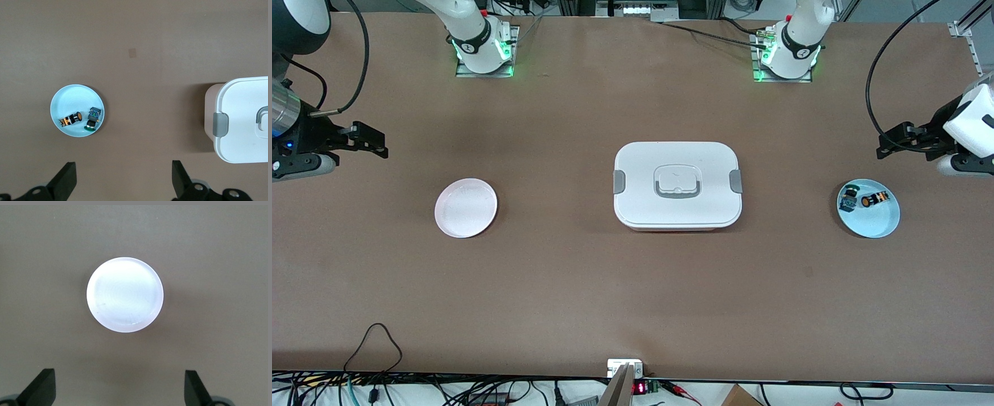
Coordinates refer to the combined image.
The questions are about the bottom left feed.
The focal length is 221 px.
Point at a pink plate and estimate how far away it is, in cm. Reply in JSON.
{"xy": [124, 294], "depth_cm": 54.6}
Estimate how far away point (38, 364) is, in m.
0.591
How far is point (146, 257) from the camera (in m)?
0.531
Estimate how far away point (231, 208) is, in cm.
50.5
